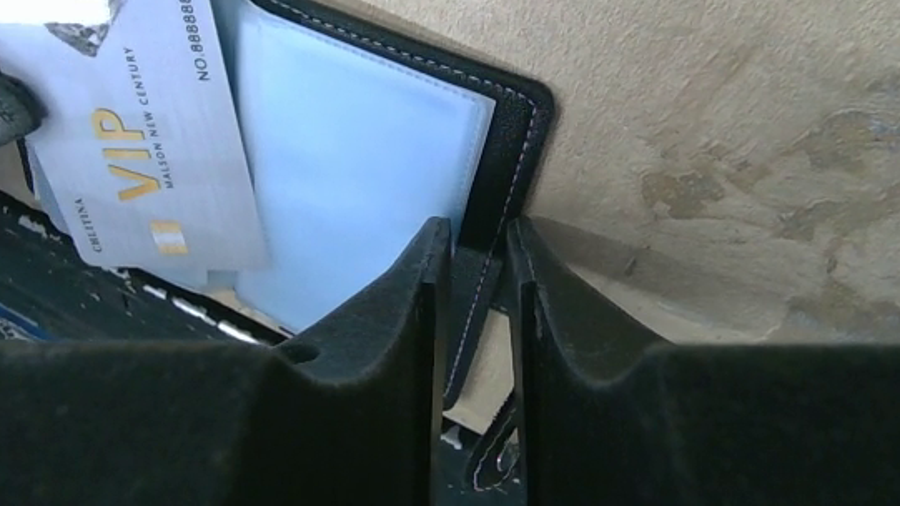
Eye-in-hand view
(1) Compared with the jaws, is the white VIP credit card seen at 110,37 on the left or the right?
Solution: Left.
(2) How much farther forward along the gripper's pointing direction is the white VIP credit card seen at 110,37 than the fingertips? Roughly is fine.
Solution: 3 centimetres.
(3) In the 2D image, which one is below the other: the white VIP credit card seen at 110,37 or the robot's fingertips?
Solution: The robot's fingertips.
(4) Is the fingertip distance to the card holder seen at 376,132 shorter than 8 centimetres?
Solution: Yep.
